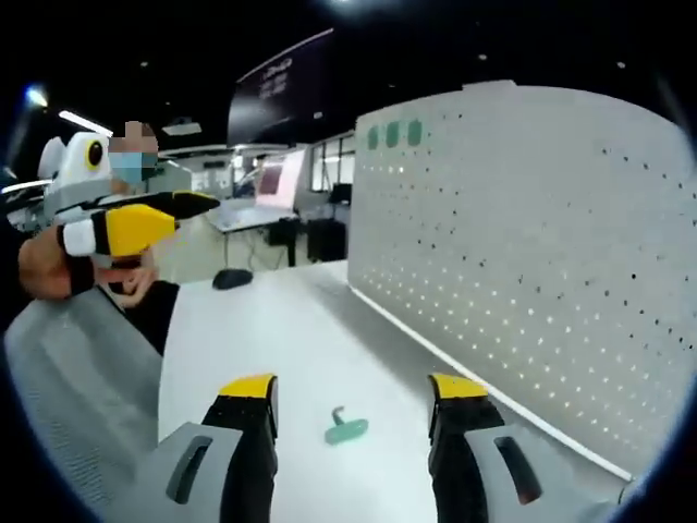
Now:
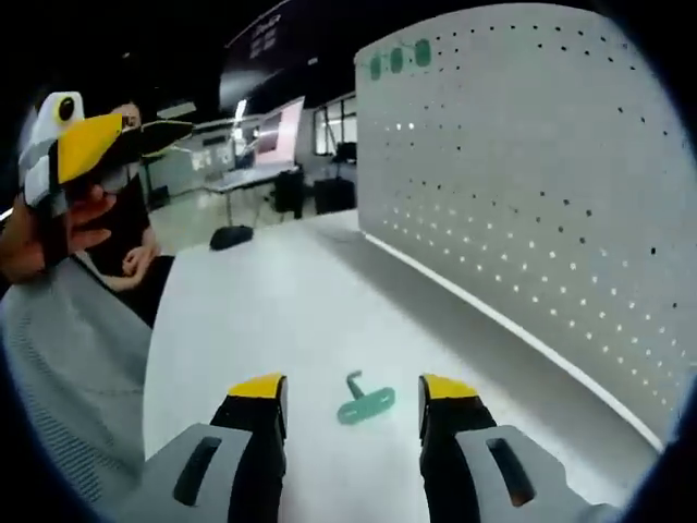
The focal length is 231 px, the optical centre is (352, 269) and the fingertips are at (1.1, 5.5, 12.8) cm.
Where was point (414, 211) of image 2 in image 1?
[403, 279]
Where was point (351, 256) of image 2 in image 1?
[339, 309]
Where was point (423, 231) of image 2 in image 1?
[411, 299]
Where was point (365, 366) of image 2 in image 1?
[347, 403]
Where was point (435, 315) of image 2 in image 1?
[412, 369]
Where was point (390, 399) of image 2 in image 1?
[363, 427]
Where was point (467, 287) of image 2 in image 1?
[447, 350]
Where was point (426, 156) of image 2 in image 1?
[418, 225]
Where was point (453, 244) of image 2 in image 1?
[439, 314]
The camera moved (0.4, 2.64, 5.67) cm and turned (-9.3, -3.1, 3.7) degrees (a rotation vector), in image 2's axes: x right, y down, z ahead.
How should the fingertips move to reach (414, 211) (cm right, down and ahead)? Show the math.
Match in image 1: (403, 279)
Lens distortion: too large to triangulate
Estimated depth ≈ 30.5 cm
Right of the camera ≈ 8.6 cm
Down from the camera ≈ -7.9 cm
From the fingertips = (right, down, depth) − fingertips = (8.6, -7.9, 30.5) − (1.1, 5.5, 12.8) = (7.5, -13.4, 17.7) cm
Is that point where the fingertips would close? no
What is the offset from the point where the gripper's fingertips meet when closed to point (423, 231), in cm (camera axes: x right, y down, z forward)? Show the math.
Match in image 1: (411, 299)
Lens distortion: too large to triangulate
Estimated depth ≈ 30.1 cm
Right of the camera ≈ 9.7 cm
Down from the camera ≈ -5.1 cm
From the fingertips = (right, down, depth) − fingertips = (9.7, -5.1, 30.1) − (1.1, 5.5, 12.8) = (8.6, -10.6, 17.3) cm
Is that point where the fingertips would close? no
